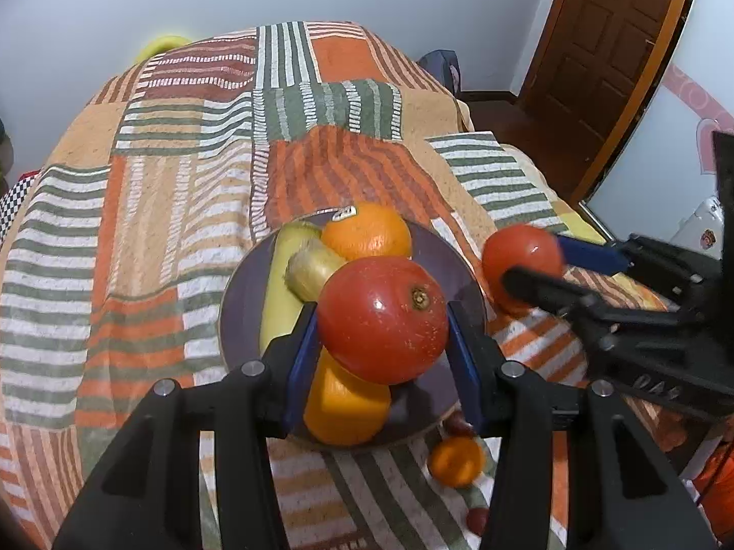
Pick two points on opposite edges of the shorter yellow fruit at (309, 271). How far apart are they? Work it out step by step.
Physical size ≈ 3.6 cm
Edges: (293, 293), (328, 247)
Apparent size = √((328 - 293)² + (293 - 247)²) = 58 px
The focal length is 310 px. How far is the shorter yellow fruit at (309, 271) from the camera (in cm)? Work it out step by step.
Distance = focal length · physical size / apparent size = 310 · 3.6 / 58 = 19.2 cm
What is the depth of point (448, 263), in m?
0.246
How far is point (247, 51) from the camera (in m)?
0.439
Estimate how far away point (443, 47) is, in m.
1.496
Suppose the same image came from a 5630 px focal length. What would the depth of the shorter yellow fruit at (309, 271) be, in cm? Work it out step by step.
Distance = focal length · physical size / apparent size = 5630 · 3.6 / 58 = 349.4 cm
